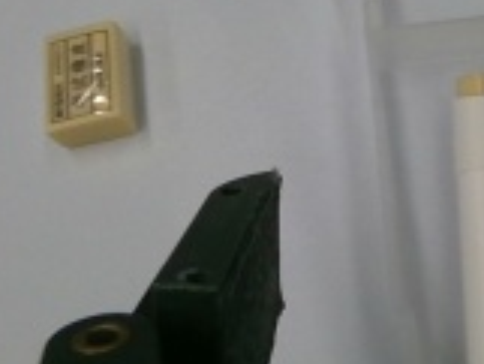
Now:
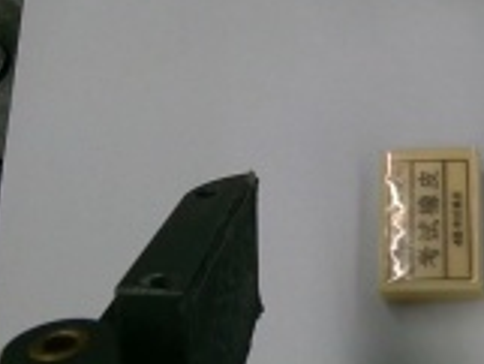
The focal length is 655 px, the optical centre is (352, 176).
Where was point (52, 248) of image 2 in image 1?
out of view
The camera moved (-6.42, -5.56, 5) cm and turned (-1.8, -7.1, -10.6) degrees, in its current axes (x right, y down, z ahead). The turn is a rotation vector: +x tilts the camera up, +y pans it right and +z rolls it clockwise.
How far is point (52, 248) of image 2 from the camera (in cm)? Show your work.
Same point in image 1: out of view, so can't triangulate
Estimated depth ≈ 16.8 cm
